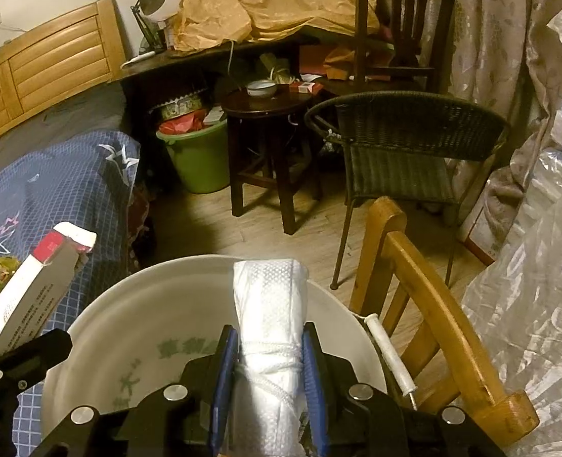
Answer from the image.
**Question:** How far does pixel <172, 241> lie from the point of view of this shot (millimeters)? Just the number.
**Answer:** 1098

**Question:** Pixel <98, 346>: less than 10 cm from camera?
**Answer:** No

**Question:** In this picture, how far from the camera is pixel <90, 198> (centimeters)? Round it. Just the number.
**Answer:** 48

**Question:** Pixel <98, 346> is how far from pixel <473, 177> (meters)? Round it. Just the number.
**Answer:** 1.03

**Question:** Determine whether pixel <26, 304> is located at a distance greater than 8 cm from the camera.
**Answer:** Yes

